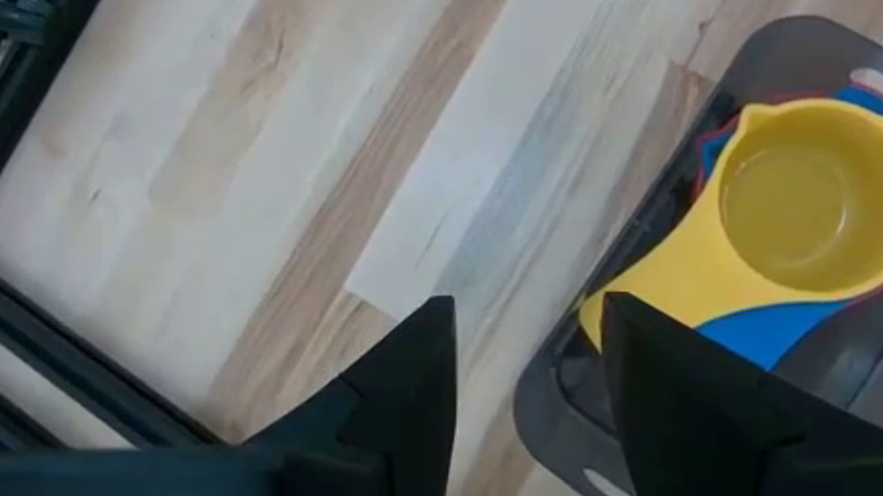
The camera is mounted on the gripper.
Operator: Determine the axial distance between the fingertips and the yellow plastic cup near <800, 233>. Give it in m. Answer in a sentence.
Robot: The axial distance from the jaws to the yellow plastic cup near <800, 233> is 0.174 m.
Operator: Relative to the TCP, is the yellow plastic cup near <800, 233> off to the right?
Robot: yes
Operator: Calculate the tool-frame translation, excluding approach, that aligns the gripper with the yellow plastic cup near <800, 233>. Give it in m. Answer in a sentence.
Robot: Aligning the claw with the yellow plastic cup near <800, 233> in the end effector's frame takes 0.140 m to the right and 0.054 m down.
